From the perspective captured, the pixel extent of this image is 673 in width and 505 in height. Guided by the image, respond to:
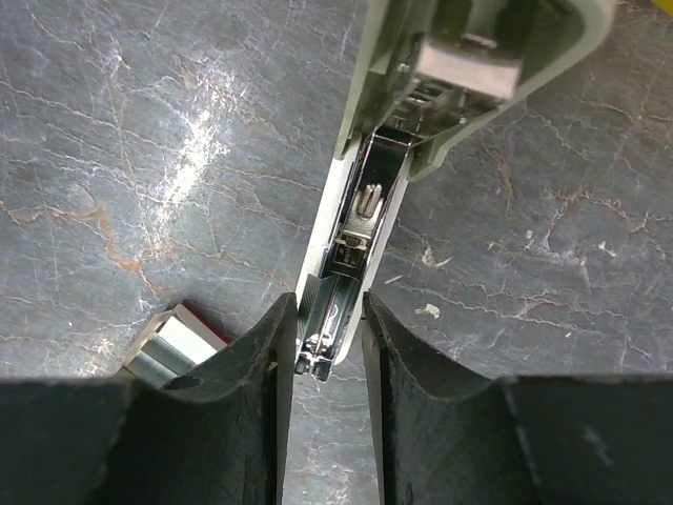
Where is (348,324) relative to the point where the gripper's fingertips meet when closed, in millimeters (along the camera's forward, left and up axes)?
(10, -8, -9)

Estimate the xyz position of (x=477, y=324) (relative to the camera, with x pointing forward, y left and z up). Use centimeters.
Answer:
(18.4, -6.4, -3.2)

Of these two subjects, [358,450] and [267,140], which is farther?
[358,450]

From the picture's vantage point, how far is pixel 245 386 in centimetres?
7.1

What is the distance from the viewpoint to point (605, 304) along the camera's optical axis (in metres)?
0.179

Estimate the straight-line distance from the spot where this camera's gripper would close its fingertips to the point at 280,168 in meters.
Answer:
0.057

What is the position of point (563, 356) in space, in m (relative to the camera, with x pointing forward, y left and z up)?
(0.189, -0.106, -0.048)

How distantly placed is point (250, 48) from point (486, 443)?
151 millimetres

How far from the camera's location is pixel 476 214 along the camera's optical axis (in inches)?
6.59

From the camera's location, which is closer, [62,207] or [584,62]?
[584,62]

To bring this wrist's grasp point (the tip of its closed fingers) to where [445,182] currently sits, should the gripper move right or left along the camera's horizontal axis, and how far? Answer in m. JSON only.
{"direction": "right", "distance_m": 0.046}

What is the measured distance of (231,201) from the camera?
0.169m

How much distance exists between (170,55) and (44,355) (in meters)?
0.154

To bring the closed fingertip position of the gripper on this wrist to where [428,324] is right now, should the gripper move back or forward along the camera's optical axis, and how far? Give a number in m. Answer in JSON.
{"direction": "forward", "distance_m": 0.036}

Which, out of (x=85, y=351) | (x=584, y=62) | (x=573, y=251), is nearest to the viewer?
(x=584, y=62)

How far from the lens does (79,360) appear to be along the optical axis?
0.198 m

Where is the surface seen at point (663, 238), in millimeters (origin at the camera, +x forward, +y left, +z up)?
(168, -136, 6)

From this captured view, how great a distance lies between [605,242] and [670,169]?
35 mm

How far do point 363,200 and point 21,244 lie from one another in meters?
0.153

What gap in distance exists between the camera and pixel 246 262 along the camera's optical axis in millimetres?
178

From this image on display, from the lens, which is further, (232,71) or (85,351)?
(85,351)

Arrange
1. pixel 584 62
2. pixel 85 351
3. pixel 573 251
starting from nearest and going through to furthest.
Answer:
pixel 584 62 → pixel 573 251 → pixel 85 351

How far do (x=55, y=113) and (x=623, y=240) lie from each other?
23.5 cm

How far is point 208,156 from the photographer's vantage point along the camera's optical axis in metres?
0.163

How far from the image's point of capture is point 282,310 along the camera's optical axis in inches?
4.88

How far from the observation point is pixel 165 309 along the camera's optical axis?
0.614 ft

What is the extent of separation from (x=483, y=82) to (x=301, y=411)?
0.176 metres
